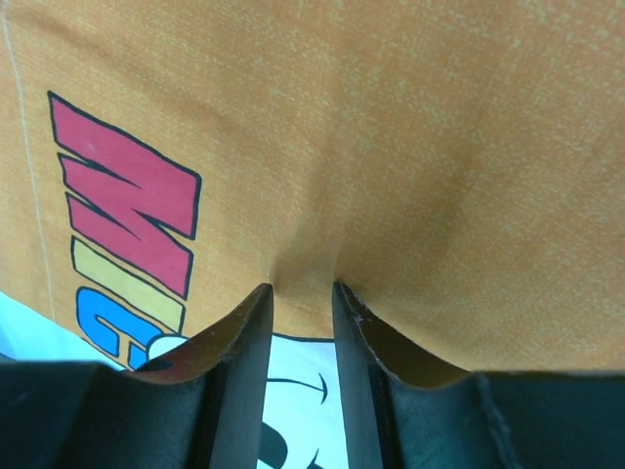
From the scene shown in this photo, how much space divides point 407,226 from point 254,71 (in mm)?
67

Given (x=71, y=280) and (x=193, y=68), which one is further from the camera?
(x=71, y=280)

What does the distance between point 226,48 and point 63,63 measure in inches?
2.82

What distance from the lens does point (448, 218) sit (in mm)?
115

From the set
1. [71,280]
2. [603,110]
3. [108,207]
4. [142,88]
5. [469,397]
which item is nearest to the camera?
[469,397]

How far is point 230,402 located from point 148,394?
0.03 metres

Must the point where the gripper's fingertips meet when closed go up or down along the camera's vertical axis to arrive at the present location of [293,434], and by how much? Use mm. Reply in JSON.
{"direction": "down", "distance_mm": 89}

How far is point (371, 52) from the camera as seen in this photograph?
0.10m

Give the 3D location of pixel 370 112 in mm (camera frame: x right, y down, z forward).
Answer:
(16, -35, 108)

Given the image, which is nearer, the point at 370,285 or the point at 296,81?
the point at 296,81

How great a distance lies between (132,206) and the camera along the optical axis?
0.549 ft

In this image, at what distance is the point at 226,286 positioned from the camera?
170 millimetres

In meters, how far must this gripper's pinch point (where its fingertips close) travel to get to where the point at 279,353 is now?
0.05

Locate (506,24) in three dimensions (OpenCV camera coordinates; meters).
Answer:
(0.045, -0.049, 0.087)

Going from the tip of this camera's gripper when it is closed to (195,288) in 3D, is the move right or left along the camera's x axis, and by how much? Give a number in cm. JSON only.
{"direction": "left", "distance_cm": 5.1}

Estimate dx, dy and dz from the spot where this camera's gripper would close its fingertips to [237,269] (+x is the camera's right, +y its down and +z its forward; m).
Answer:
(-0.028, -0.007, 0.013)

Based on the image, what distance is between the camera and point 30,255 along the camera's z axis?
224 millimetres

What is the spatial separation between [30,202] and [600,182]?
23.9 cm

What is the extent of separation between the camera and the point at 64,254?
21.0cm

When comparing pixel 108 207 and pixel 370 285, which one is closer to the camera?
pixel 370 285

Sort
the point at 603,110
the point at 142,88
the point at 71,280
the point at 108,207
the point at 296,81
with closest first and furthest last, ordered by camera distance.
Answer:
the point at 603,110, the point at 296,81, the point at 142,88, the point at 108,207, the point at 71,280

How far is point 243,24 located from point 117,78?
5.6 cm

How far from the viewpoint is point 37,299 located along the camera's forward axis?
0.25m

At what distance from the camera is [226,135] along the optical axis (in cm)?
13.0

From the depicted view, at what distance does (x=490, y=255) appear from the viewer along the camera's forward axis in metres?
0.12

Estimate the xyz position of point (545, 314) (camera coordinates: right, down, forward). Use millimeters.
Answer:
(73, 24, 119)
